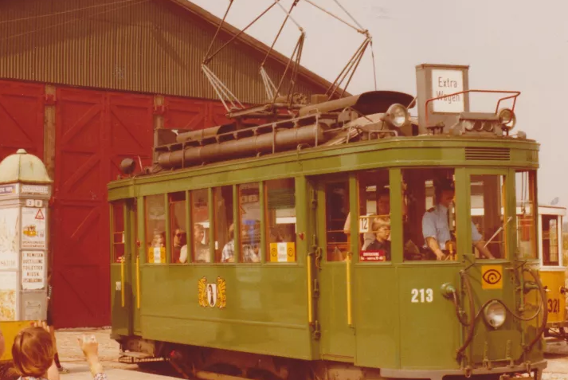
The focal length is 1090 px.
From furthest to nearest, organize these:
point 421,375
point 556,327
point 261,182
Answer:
point 556,327 → point 261,182 → point 421,375

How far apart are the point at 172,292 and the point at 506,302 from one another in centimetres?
557

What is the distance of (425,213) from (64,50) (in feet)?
55.8

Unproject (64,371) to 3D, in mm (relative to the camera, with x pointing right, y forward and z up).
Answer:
(-3309, 16423, -2734)

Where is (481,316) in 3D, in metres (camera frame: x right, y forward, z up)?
(1.96, 10.78, -1.25)

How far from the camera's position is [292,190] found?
40.7 ft

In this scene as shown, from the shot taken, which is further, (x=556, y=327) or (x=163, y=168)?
(x=556, y=327)

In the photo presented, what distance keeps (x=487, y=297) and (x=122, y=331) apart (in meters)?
7.42

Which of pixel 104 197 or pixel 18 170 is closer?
pixel 18 170

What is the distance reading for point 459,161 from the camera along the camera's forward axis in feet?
36.4

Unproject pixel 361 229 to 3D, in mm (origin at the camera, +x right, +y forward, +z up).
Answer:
(813, 11454, -419)

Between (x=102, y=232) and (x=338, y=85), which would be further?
(x=102, y=232)

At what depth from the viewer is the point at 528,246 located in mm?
11450

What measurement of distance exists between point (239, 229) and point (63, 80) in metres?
14.1

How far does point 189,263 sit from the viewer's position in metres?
14.6

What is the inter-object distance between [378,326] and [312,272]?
3.97 feet

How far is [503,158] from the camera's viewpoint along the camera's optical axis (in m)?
11.4

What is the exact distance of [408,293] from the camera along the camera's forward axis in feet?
35.8

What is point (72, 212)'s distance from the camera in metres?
26.3

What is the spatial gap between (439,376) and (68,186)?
55.9 ft

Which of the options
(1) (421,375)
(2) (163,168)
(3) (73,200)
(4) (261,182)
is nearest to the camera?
(1) (421,375)

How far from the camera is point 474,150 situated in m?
11.2

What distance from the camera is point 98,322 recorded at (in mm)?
26603
